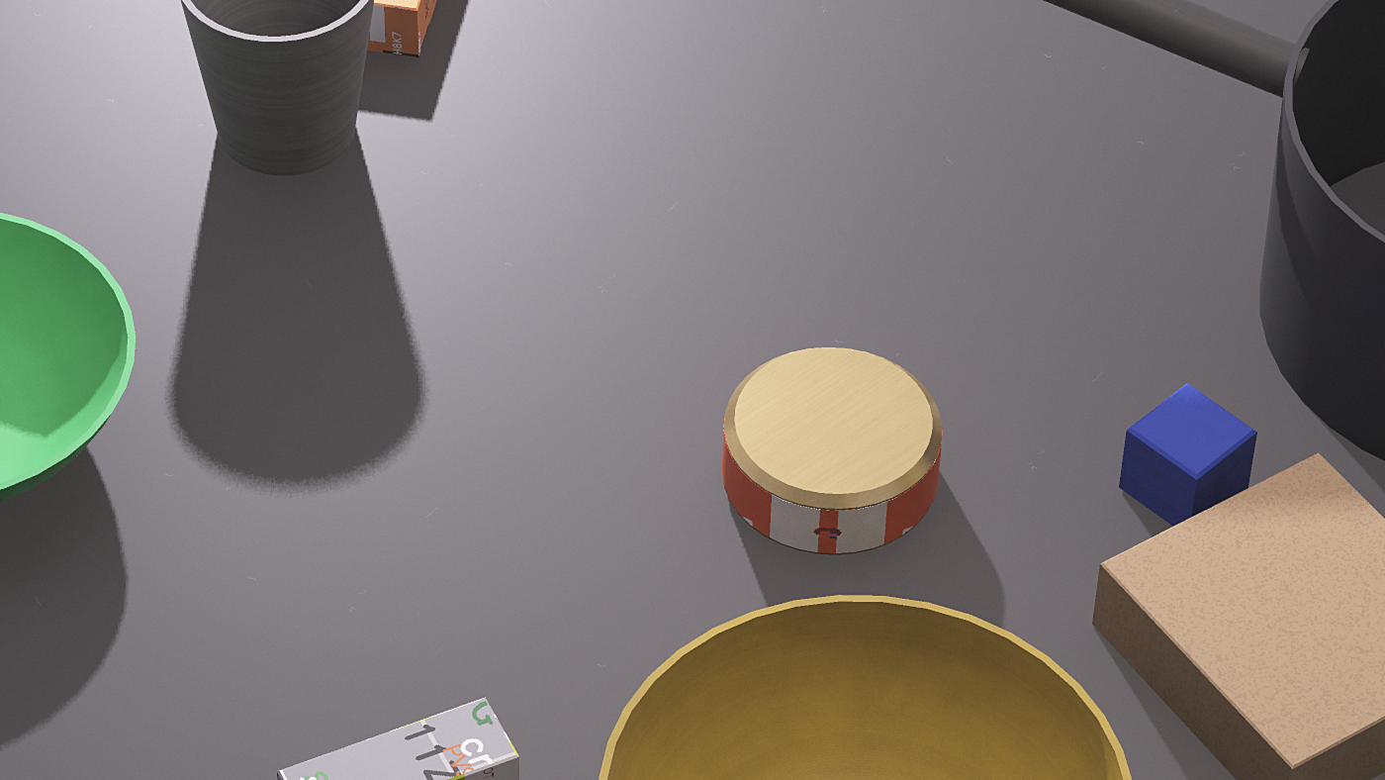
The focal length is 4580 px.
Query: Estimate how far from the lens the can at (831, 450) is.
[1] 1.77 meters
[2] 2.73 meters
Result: 1
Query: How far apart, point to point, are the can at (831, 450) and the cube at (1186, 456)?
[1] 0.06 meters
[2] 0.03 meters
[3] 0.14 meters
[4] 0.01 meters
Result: 3
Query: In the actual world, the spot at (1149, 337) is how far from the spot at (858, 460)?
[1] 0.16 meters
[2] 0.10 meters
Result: 1
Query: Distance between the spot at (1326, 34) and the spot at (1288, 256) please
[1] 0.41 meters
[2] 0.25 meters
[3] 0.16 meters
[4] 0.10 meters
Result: 4
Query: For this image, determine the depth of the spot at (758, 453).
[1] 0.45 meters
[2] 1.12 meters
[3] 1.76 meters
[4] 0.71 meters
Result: 3
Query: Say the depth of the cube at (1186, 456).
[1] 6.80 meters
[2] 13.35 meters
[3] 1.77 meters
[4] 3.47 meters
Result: 3
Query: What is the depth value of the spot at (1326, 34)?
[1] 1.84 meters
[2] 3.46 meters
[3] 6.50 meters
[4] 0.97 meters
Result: 1
